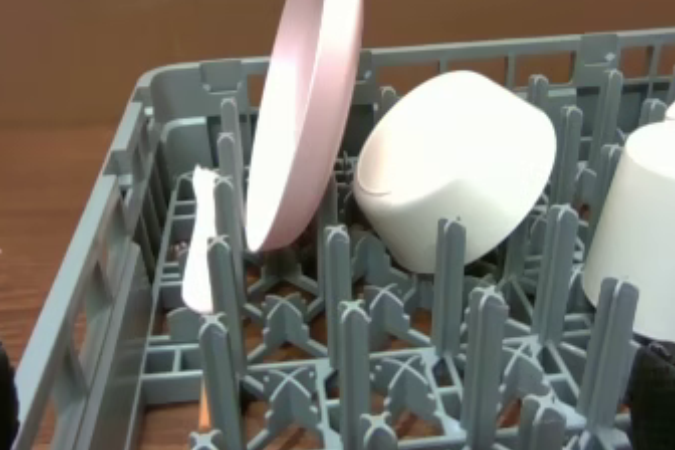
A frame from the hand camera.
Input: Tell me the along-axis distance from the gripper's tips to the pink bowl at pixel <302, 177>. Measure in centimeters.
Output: 18.3 cm
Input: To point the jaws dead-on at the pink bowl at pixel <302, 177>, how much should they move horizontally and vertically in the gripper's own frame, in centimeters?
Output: 1.0 cm to the left, then 6.5 cm down
